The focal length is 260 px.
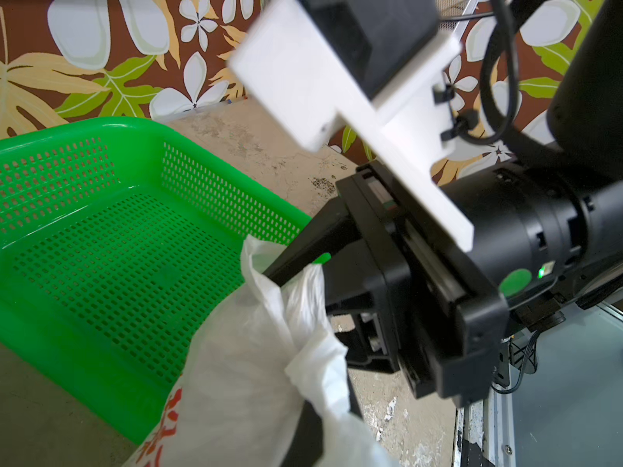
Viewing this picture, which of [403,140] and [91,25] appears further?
[91,25]

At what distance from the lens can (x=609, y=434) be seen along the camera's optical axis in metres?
0.396

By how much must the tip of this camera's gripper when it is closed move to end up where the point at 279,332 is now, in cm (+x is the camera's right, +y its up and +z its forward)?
(-2.0, 1.5, 0.3)

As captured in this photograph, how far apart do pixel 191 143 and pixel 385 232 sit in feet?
1.242

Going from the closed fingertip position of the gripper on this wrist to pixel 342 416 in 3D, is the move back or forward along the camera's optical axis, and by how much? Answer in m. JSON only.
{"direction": "back", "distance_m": 0.028}

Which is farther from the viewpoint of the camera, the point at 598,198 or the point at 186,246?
the point at 186,246

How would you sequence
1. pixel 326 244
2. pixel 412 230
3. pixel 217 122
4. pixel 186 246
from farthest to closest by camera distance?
pixel 217 122 > pixel 186 246 > pixel 326 244 > pixel 412 230

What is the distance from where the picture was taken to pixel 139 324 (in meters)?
0.319

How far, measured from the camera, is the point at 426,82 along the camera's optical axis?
0.208 ft

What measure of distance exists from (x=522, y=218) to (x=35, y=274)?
0.455 meters

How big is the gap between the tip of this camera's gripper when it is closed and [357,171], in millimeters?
96

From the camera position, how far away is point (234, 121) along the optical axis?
0.660 metres

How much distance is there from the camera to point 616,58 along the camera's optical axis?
69 mm

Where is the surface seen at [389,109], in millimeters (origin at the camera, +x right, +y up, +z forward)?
(20, 30, 66)

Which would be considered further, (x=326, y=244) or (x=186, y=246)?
(x=186, y=246)

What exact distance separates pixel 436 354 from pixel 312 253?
0.224ft

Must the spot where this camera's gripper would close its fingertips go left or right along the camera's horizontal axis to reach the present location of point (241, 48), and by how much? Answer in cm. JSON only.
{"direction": "left", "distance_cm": 2.4}

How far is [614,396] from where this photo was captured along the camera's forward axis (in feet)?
1.473

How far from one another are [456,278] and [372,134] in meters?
0.051

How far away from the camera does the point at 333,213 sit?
128 millimetres

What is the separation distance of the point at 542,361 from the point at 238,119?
814 millimetres

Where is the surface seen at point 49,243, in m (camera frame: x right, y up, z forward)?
(-0.317, -0.011, 0.347)

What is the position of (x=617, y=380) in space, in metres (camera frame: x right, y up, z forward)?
(0.616, -0.277, 0.478)

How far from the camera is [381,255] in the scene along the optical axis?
91 millimetres

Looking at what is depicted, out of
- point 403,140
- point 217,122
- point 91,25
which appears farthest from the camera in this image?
point 217,122

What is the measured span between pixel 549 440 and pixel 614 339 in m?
0.408

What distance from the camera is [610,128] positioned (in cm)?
7.5
